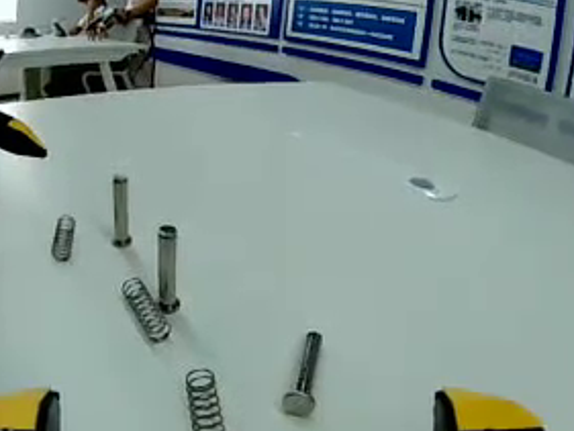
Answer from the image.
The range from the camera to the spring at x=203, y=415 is 196 mm.
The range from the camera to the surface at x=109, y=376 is 210 mm.
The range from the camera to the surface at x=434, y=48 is 2177 mm.
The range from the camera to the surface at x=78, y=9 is 3855 mm.
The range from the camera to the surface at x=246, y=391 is 219 mm.
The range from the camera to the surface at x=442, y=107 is 2254 mm.
